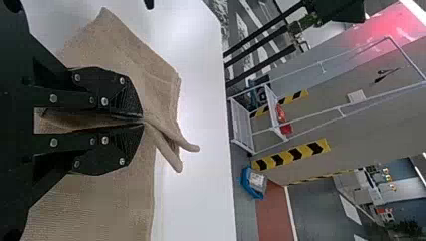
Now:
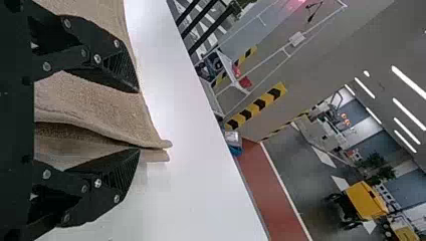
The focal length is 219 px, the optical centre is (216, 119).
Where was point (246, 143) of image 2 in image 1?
[270, 184]
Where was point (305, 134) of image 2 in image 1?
[336, 179]
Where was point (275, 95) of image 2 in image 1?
[315, 151]
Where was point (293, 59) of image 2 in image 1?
[346, 119]
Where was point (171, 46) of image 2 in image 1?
[213, 162]
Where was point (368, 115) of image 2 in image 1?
[415, 175]
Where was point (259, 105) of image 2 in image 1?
[294, 155]
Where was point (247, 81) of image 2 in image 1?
[289, 129]
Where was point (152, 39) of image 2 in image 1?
[193, 163]
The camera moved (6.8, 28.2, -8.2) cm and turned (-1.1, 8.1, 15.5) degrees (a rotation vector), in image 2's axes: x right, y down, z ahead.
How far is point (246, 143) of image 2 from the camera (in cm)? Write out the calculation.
Same point in image 1: (270, 184)
Lens distortion: small
Corrected for the turn = (270, 184) rotated by (1.1, -8.1, -15.5) degrees = (252, 166)
Shift in y = 166 - 143 = 23 px
Pixels from centre = 166 - 119 = 47 px
Depth = (focal length * move down - pixels from centre * move ahead) / shift = (219 * 28.2 - 47 * (-8.2)) / 23 = (6175.8 - (-385.4)) / 23 = 6561.2 / 23 = 285.3 cm
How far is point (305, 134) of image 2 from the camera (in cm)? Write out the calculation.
Same point in image 1: (336, 179)
Lens distortion: small
Corrected for the turn = (336, 179) rotated by (1.1, -8.1, -15.5) degrees = (308, 143)
Shift in y = 143 - 134 = 9 px, too small to triangulate
Estimated depth ~ 640.1 cm
